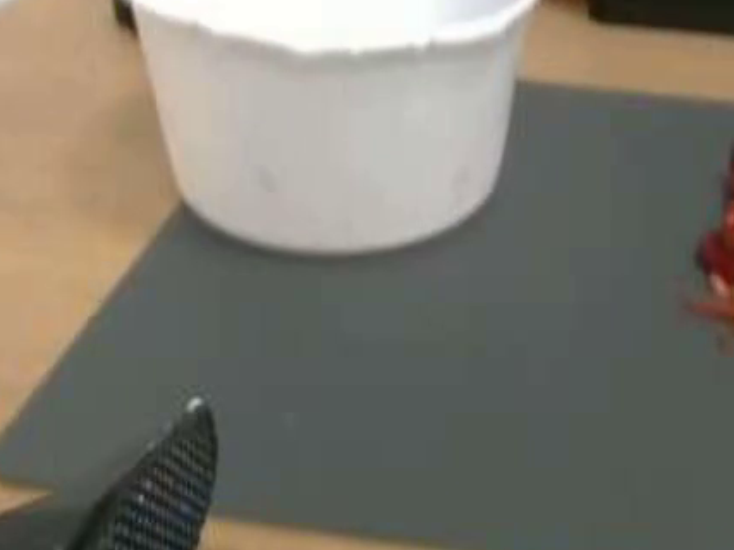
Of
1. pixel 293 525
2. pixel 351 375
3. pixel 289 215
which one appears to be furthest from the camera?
pixel 289 215

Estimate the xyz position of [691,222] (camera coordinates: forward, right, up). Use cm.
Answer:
(44.7, 18.2, 2.2)

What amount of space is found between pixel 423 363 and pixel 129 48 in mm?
398

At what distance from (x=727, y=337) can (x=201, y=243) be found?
0.261 metres

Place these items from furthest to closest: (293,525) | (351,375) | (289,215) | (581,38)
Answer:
1. (581,38)
2. (289,215)
3. (351,375)
4. (293,525)

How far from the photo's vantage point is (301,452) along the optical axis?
32.1 cm

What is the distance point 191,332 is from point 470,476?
14.2 centimetres

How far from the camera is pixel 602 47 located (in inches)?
26.94

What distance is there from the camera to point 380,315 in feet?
1.273

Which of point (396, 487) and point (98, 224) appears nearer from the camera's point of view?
point (396, 487)

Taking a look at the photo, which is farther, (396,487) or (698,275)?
(698,275)

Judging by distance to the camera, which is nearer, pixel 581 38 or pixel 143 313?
pixel 143 313

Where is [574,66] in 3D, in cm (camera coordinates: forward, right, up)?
(64.6, 16.5, 12.3)

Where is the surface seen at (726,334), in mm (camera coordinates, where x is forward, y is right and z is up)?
(367, 167, -20)

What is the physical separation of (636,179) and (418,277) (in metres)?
0.164

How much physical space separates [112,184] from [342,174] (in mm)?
161

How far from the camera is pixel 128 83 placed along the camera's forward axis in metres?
0.618

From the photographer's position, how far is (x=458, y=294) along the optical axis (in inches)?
15.71

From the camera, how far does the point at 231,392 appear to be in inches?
13.73

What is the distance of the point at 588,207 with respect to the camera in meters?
0.464

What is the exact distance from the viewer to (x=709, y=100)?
58.8cm

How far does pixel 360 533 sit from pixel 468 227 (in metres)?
0.190

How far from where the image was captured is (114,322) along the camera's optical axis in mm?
390
